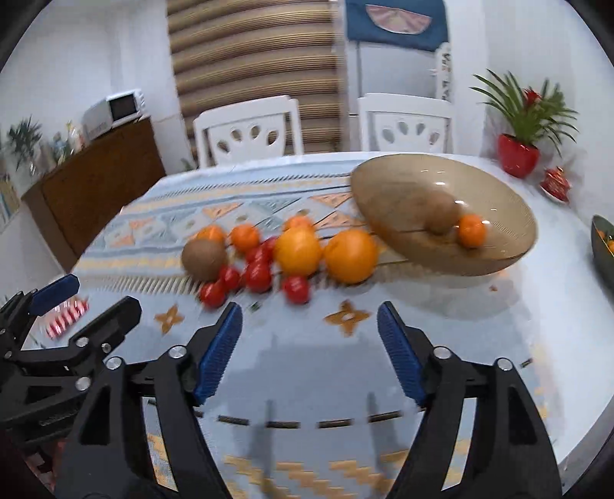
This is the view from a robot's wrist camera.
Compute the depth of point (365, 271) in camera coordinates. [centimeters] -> 23.3 centimeters
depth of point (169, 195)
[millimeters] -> 482 millimeters
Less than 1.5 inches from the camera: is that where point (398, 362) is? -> nope
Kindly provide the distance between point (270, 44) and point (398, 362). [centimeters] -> 193.7 centimeters
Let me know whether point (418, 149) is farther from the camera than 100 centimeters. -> nope
